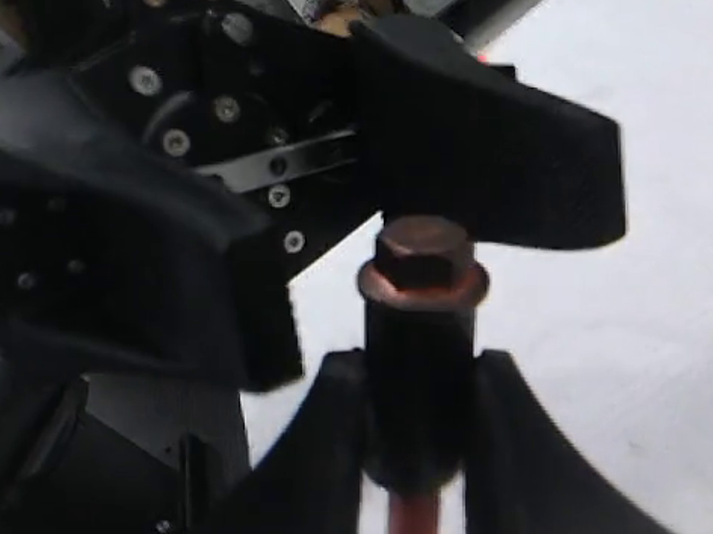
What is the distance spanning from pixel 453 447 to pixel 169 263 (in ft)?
0.161

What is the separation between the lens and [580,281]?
0.422 meters

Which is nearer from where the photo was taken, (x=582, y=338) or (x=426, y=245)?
(x=426, y=245)

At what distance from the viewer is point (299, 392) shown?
516mm

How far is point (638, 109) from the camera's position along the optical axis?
48.4 cm

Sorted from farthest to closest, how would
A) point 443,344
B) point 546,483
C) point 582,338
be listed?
point 582,338, point 443,344, point 546,483

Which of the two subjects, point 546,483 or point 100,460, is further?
point 100,460

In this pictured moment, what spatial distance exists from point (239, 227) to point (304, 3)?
243.5 centimetres

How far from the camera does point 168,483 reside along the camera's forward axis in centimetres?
51.1

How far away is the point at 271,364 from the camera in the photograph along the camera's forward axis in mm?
95

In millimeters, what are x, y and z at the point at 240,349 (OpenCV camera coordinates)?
(-14, 10, 94)

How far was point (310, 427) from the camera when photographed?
0.302 feet

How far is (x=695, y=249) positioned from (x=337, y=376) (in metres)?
0.338

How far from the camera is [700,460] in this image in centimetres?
31.8

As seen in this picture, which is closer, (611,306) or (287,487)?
(287,487)

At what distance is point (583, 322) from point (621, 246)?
0.176ft

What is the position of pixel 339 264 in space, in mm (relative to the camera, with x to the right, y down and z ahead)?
(-14, -2, 585)

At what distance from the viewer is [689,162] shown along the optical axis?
0.427 m

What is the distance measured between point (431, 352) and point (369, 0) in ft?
7.745

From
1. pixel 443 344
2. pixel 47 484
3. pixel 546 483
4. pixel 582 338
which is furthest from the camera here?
pixel 47 484

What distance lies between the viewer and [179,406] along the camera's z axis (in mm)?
598

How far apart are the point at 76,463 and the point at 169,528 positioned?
73mm

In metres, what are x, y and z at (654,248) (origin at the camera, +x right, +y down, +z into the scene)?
(0.167, -0.010, 0.404)
